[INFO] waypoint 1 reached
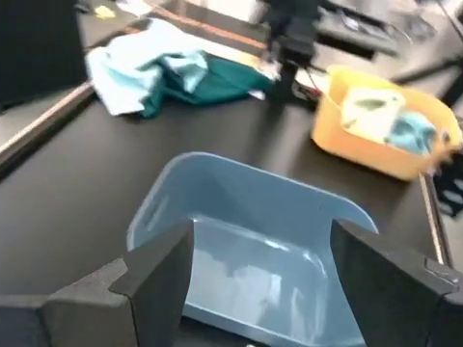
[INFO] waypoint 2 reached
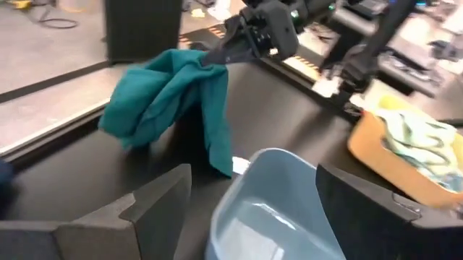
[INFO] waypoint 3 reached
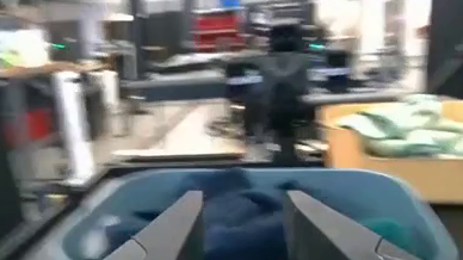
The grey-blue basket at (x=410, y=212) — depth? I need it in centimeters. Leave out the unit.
31.6

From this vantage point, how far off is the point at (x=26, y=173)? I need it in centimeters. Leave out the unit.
290.9

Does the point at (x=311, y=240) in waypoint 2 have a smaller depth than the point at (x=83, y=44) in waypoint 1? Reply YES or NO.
YES

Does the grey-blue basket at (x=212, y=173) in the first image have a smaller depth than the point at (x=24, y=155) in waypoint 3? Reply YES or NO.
YES

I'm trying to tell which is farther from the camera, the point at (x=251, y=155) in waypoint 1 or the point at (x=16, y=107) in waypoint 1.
point at (x=16, y=107) in waypoint 1

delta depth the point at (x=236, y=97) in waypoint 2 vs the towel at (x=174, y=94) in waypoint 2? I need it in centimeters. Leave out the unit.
26.3

